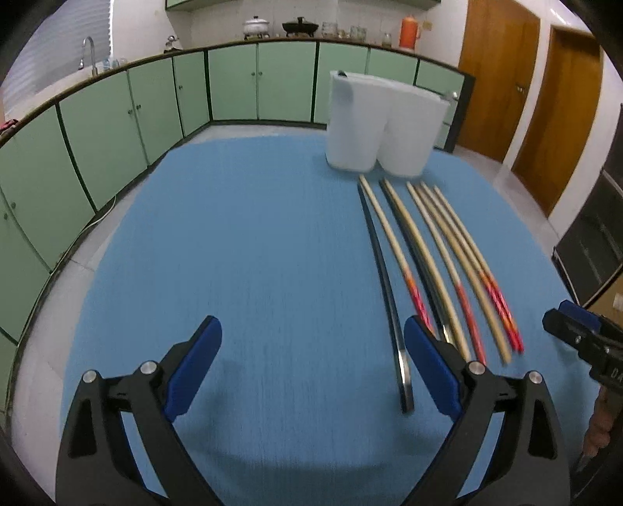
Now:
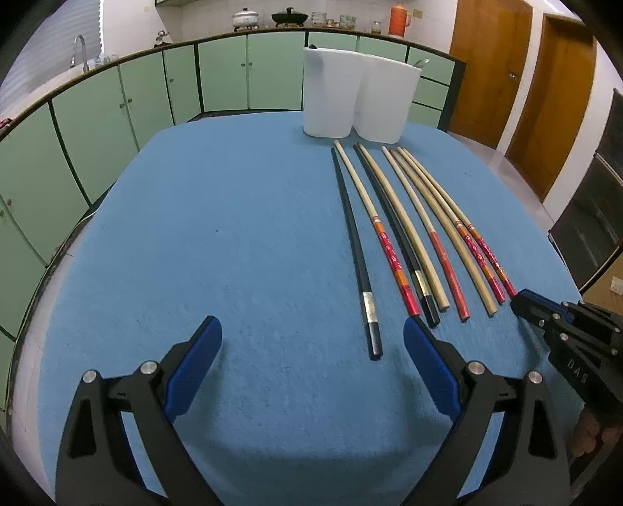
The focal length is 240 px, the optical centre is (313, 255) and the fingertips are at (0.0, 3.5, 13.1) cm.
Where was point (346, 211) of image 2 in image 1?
[376, 253]
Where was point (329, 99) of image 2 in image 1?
[356, 131]
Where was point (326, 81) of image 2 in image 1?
[354, 113]
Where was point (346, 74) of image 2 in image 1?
[374, 107]
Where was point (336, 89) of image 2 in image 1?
[363, 122]
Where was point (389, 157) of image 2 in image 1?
[414, 194]
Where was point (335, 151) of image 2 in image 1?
[362, 188]
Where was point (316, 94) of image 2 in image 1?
[342, 125]
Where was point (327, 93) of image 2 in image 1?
[354, 125]
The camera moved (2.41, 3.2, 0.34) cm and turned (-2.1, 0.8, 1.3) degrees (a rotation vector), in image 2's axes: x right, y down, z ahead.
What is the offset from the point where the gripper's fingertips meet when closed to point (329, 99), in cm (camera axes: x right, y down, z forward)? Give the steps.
In image 1: (356, 131)
Lens distortion: too large to triangulate
Depth by eye: about 24.5 cm
Right of the camera: about 2.0 cm
Down from the camera: about -18.9 cm
Offset = (right, down, depth) - fingertips = (2.0, -18.9, 24.5) - (0.0, 3.5, 13.1) = (2.0, -22.4, 11.4) cm
Would closing now pinch that exact spot? no
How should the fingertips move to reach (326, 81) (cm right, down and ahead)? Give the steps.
In image 1: (354, 113)
Lens distortion: too large to triangulate
Depth by eye: about 22.6 cm
Right of the camera: about 1.5 cm
Down from the camera: about -20.4 cm
Offset = (right, down, depth) - fingertips = (1.5, -20.4, 22.6) - (0.0, 3.5, 13.1) = (1.5, -23.9, 9.5) cm
Would closing now pinch that exact spot? no
